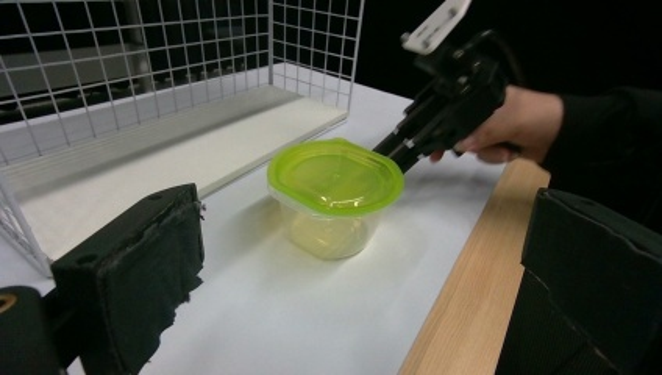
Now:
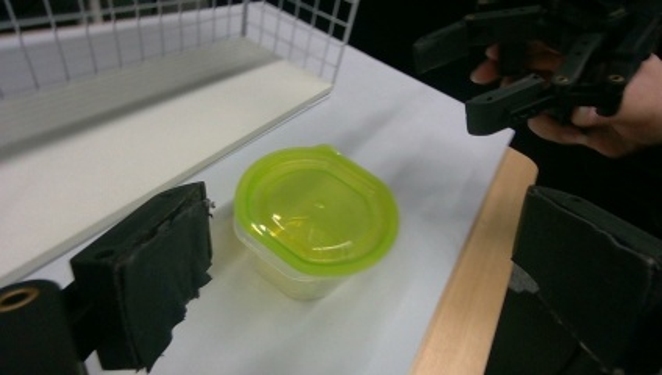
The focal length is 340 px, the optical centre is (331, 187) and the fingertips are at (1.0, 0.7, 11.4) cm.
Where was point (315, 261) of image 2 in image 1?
[333, 206]
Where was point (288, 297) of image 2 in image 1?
[317, 258]
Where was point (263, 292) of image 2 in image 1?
[294, 257]
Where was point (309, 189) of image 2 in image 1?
[327, 167]
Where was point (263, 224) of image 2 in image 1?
[290, 186]
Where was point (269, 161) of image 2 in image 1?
[292, 149]
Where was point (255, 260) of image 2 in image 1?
[288, 234]
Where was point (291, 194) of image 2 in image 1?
[312, 170]
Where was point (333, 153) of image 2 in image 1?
[346, 143]
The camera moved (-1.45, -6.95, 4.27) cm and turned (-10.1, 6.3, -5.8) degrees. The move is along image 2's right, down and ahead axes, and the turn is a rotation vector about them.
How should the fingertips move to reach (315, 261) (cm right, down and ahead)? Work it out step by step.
Match in image 1: (333, 206)
Lens distortion: small
Without the rotation = (333, 206) rotated by (10.1, -6.3, 5.8) degrees = (296, 144)
Parallax in y = 144 - 261 = -117 px
Pixels from centre = 144 - 187 = -43 px
Depth = (focal length * move down - pixels from centre * move ahead) / parallax = (340 * (-6.95) - (-43) * 4.27) / (-117) = (-2363 - (-183.61)) / (-117) = -2179.39 / (-117) = 18.6 cm
Right of the camera = (x - centre x) * depth / focal length = (315 - 331) * 18.6 / 340 = -0.9 cm
Down from the camera = (y - centre y) * depth / focal length = (261 - 187) * 18.6 / 340 = 4.0 cm
Offset = (right, down, depth) - fingertips = (-0.9, 4.0, 18.6) - (1.0, 0.7, 11.4) = (-1.9, 3.3, 7.2) cm
Between the fingers? no
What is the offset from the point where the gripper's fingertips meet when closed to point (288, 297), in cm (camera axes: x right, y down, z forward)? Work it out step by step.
Match in image 1: (317, 258)
Lens distortion: small
Without the rotation = (317, 258) rotated by (10.1, -6.3, 5.8) degrees = (276, 194)
Parallax in y = 194 - 297 = -103 px
Pixels from centre = 194 - 187 = 7 px
Depth = (focal length * move down - pixels from centre * move ahead) / parallax = (340 * (-6.95) - 7 * 4.27) / (-103) = (-2363 - 29.89) / (-103) = -2392.89 / (-103) = 23.2 cm
Right of the camera = (x - centre x) * depth / focal length = (288 - 331) * 23.2 / 340 = -2.9 cm
Down from the camera = (y - centre y) * depth / focal length = (297 - 187) * 23.2 / 340 = 7.5 cm
Offset = (right, down, depth) - fingertips = (-2.9, 7.5, 23.2) - (1.0, 0.7, 11.4) = (-3.9, 6.8, 11.8) cm
Between the fingers? no
